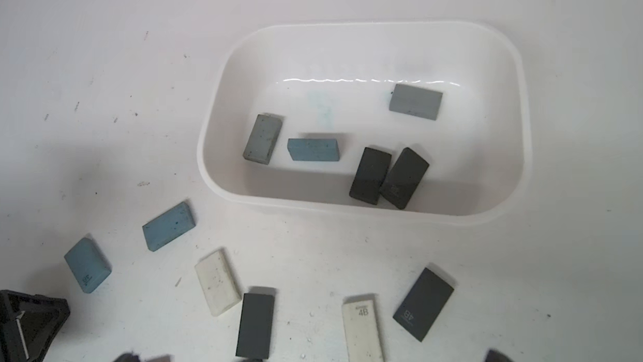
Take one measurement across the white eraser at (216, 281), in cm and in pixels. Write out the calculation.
Real size ≈ 4.5 cm
Endpoints: (207, 256), (227, 309)
Apparent size = √((227 − 207)² + (309 − 256)²) = 57 px
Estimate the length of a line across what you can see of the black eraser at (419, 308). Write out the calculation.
Real size ≈ 4.4 cm
Endpoints: (406, 329), (440, 277)
Apparent size = √((440 − 406)² + (329 − 277)²) = 62 px
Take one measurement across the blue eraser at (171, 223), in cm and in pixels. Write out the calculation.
Real size ≈ 4.7 cm
Endpoints: (146, 240), (191, 212)
Apparent size = √((191 − 146)² + (240 − 212)²) = 53 px
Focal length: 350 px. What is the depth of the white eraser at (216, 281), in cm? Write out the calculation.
Distance from the camera = focal length × real size / apparent size = 350 × 4.5 / 57 = 27.6 cm
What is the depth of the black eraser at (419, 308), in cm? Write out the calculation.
Distance from the camera = focal length × real size / apparent size = 350 × 4.4 / 62 = 24.8 cm
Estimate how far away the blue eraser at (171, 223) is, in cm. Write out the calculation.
Distance from the camera = focal length × real size / apparent size = 350 × 4.7 / 53 = 31.0 cm
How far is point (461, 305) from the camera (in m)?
0.265
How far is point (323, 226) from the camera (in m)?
0.307
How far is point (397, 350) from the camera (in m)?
0.261
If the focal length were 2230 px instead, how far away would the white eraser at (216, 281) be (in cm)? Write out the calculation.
Distance from the camera = focal length × real size / apparent size = 2230 × 4.5 / 57 = 176.1 cm
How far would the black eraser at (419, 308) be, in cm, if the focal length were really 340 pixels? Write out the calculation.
Distance from the camera = focal length × real size / apparent size = 340 × 4.4 / 62 = 24.1 cm
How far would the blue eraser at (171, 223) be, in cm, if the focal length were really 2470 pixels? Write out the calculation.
Distance from the camera = focal length × real size / apparent size = 2470 × 4.7 / 53 = 219.0 cm
